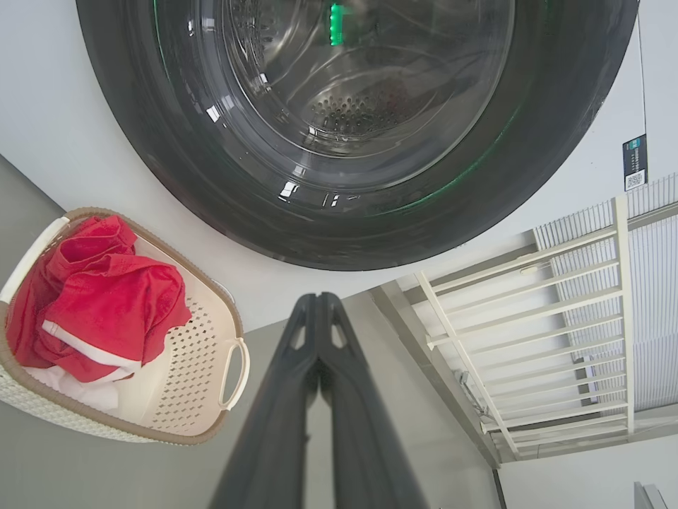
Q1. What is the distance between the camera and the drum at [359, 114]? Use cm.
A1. 43.2

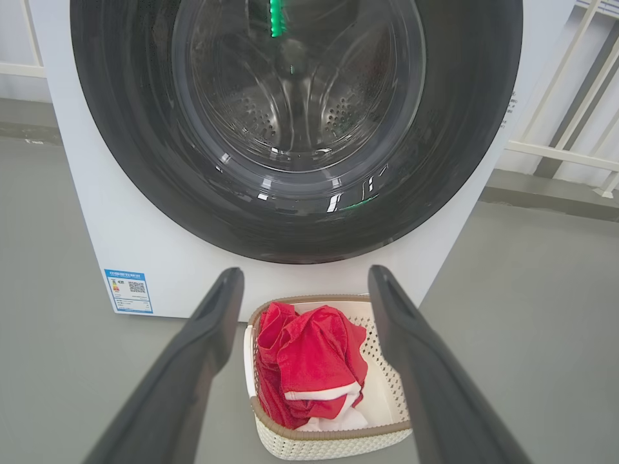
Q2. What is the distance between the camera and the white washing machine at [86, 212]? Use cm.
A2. 49.8

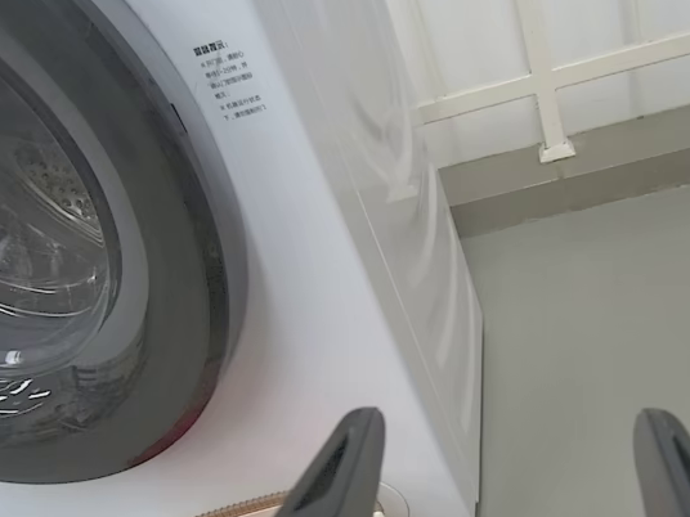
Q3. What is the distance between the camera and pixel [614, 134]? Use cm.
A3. 145.8

